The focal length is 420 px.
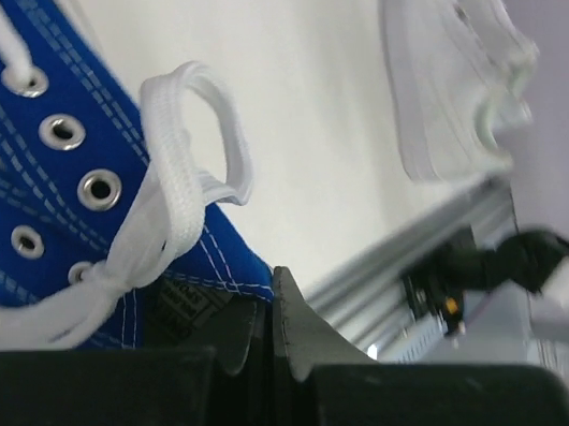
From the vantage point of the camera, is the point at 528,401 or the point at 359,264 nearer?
the point at 528,401

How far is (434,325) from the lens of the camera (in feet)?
1.882

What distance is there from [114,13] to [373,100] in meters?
0.312

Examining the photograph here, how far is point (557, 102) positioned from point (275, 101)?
568mm

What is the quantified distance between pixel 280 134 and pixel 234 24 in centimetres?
10.2

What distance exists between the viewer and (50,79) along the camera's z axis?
11.6 centimetres

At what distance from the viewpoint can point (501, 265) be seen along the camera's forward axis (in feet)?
1.653

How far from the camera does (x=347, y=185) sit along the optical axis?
0.459 m

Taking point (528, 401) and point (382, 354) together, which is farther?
point (382, 354)

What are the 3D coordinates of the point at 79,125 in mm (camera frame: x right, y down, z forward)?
(-58, -25, 117)

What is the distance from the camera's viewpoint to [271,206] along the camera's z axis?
37.8 centimetres

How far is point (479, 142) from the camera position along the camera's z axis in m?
0.490

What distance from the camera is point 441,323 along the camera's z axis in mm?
589

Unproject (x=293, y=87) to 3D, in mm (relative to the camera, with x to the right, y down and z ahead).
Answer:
(9, -121, 408)

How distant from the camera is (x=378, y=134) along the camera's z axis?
508mm

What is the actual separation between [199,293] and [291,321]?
34mm

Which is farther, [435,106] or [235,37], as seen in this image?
[435,106]

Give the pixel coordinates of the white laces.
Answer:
[170, 196]
